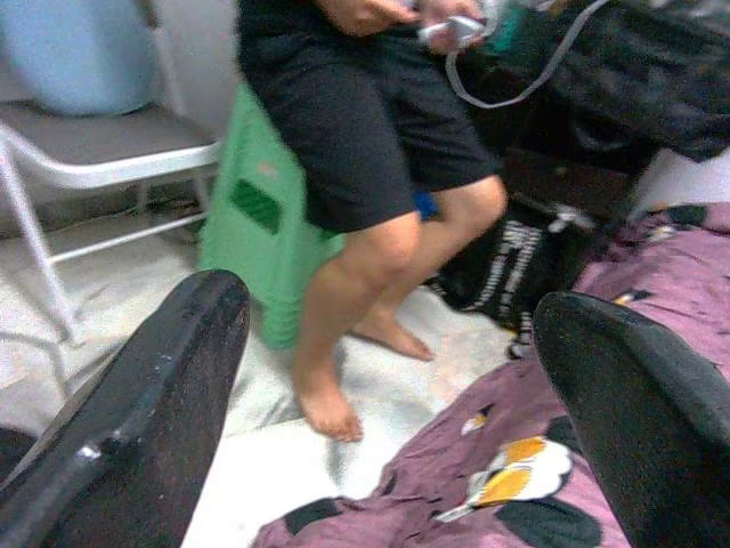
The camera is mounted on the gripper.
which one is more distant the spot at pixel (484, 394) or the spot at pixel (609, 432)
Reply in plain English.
Comparing the spot at pixel (609, 432) and the spot at pixel (484, 394), the more distant object is the spot at pixel (484, 394).
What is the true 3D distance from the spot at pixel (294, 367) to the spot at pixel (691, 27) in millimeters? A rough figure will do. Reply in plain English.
Between the spot at pixel (294, 367) and the spot at pixel (691, 27), the distance is 990 millimetres.
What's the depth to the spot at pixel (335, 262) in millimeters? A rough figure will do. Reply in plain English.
The camera depth at the spot at pixel (335, 262) is 802 millimetres.
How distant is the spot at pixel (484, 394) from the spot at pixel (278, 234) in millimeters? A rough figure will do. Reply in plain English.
Between the spot at pixel (278, 234) and the spot at pixel (484, 394), the distance is 587 millimetres.
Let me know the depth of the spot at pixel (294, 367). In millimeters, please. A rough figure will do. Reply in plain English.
From the viewpoint of this photo, the spot at pixel (294, 367) is 942 millimetres away.
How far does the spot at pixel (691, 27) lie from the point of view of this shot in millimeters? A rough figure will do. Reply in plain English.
The image puts the spot at pixel (691, 27) at a depth of 859 millimetres.
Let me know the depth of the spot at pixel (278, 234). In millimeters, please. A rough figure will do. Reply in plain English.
The estimated depth of the spot at pixel (278, 234) from the camera is 966 millimetres.
